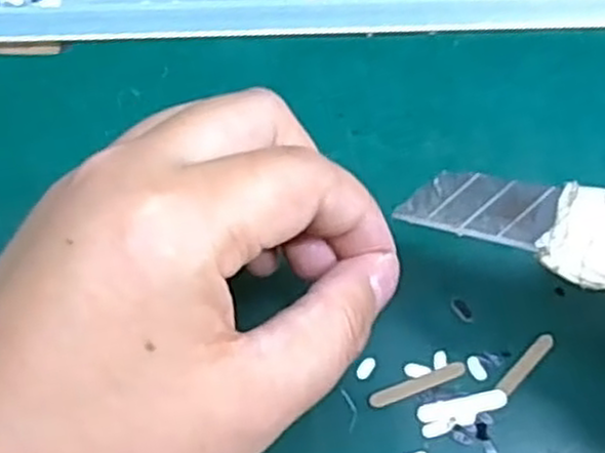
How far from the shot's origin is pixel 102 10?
289 mm

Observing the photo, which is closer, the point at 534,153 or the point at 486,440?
the point at 486,440

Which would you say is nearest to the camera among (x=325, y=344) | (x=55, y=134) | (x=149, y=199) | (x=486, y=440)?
(x=149, y=199)

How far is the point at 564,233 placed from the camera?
7.46 inches

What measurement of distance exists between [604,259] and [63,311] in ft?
0.394

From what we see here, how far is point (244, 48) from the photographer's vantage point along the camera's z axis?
284 mm

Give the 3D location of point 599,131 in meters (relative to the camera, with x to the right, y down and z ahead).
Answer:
(0.101, -0.033, 0.274)

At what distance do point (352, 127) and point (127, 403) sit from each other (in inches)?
5.87

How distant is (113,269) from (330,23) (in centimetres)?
16.9

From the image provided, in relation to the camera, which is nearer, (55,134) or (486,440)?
(486,440)

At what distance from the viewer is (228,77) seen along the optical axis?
27.8 cm

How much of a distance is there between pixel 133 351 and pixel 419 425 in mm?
114

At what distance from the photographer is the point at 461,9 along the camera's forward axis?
0.946 ft

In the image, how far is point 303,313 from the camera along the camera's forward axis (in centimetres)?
18.1

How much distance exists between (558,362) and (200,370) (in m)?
0.130

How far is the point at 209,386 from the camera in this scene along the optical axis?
0.159 metres

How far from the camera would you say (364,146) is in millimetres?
269

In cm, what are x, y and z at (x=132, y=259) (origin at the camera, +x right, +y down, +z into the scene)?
(-3.3, 0.6, 14.7)

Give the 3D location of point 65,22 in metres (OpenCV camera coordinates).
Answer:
(-0.090, -0.078, 0.286)

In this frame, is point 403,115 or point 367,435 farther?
point 403,115

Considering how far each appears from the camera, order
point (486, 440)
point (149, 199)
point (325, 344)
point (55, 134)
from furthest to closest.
point (55, 134) → point (486, 440) → point (325, 344) → point (149, 199)

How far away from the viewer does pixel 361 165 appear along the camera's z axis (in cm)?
26.6

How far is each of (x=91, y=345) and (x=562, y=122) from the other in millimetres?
191
